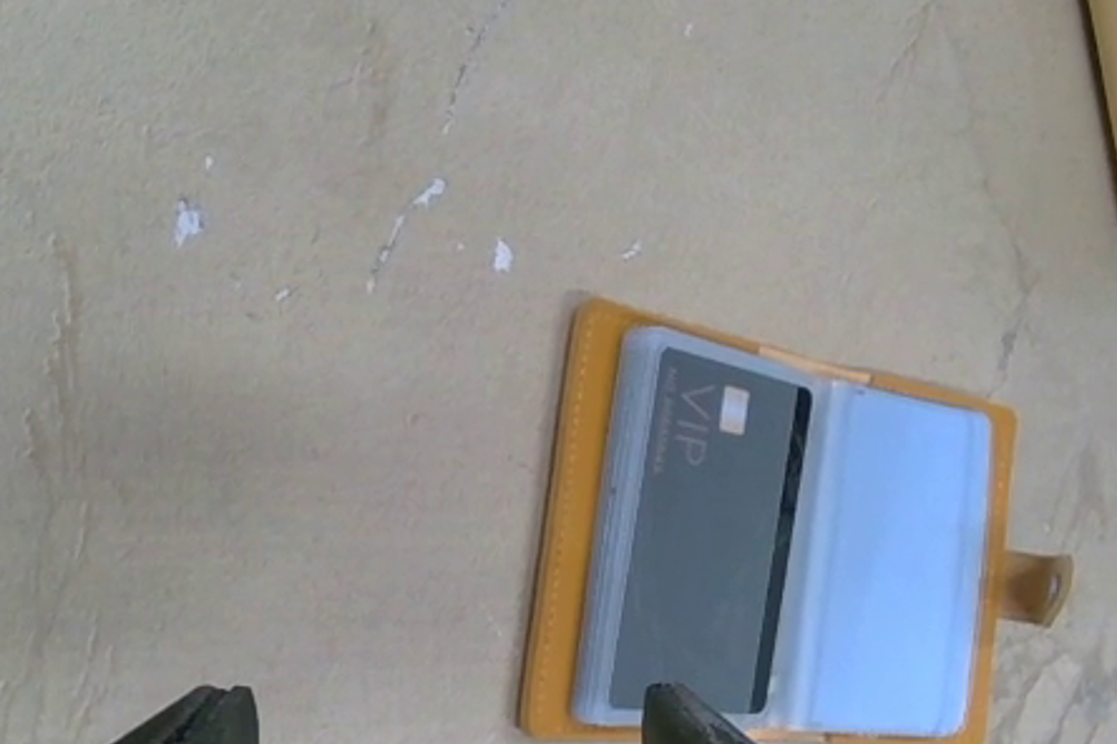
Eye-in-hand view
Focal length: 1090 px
With the gripper opened to 20 cm, will the card holder seen at <778, 566> fit between the fingers?
(A) Yes (B) No
Answer: (A)
What distance separates the black credit card seen at <733, 415> from the camera?
(A) 26.5 cm (B) 275.7 cm (C) 57.9 cm (D) 126.4 cm
Answer: (A)
